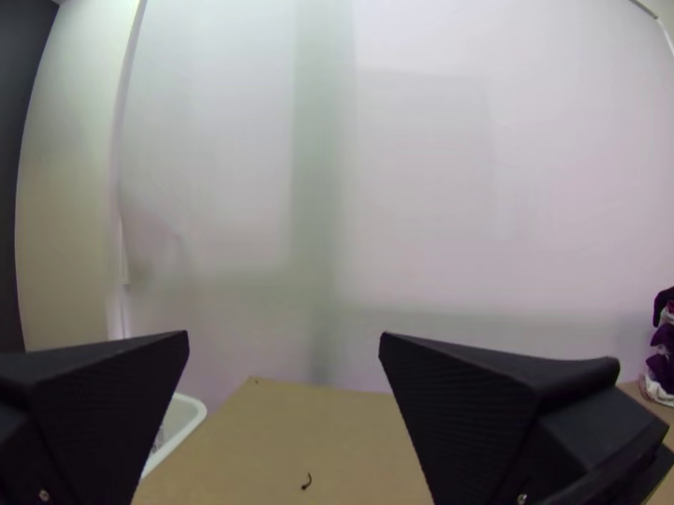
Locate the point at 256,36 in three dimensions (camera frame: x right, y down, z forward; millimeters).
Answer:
(-167, -517, 624)

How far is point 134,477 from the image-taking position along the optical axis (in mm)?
57

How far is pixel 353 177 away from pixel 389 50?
12.07 inches

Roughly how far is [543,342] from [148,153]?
1.041m

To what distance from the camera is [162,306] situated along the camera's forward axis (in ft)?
2.249

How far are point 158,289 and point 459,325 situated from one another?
0.693 meters

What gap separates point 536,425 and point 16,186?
4.426 ft

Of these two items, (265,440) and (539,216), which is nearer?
(265,440)

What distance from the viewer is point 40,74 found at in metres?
0.653

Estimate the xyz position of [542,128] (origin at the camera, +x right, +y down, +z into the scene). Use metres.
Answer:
(0.485, -0.279, 0.594)

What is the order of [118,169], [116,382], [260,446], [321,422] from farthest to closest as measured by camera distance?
[118,169] > [321,422] > [260,446] > [116,382]

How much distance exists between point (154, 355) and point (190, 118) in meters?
0.724

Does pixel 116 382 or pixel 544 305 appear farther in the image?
pixel 544 305

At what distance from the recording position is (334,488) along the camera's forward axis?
1.037 ft

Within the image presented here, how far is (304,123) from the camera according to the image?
638 mm

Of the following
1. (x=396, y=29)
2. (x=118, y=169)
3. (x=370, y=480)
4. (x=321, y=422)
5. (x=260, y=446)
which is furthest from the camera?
(x=118, y=169)

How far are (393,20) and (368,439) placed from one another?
0.833 metres

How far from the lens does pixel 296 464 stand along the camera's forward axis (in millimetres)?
358

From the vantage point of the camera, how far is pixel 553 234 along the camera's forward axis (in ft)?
2.020

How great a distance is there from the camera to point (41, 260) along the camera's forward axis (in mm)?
708

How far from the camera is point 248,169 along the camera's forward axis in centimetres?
65.1

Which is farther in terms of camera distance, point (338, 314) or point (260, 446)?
point (338, 314)

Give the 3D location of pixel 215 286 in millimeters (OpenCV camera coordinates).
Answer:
(-266, 76, 676)
